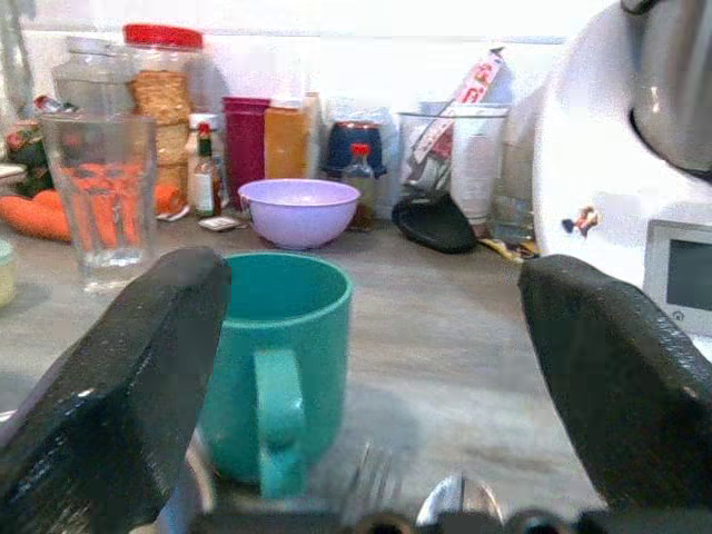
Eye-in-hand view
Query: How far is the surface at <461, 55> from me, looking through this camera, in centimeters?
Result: 59.2 cm.
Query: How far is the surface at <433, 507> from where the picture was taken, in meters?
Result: 0.181 m.
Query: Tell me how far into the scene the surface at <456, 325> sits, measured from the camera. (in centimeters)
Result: 36.0 cm.
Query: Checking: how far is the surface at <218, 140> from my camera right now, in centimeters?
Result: 61.9 cm.
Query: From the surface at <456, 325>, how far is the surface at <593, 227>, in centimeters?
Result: 12.8 cm.
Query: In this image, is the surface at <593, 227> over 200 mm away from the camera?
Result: Yep.
